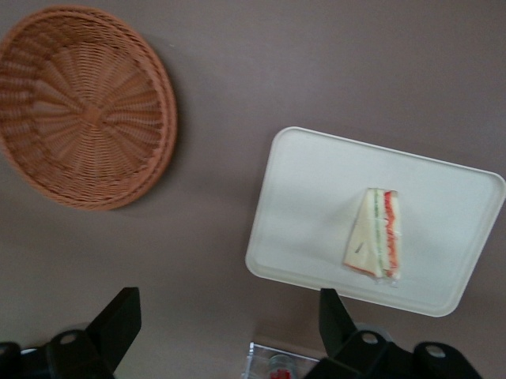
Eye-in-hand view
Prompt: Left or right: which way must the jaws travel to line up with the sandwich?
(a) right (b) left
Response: (a) right

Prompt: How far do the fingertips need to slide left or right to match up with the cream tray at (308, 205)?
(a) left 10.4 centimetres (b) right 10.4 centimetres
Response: (b) right 10.4 centimetres

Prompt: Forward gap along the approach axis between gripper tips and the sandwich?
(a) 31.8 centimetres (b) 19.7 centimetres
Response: (a) 31.8 centimetres

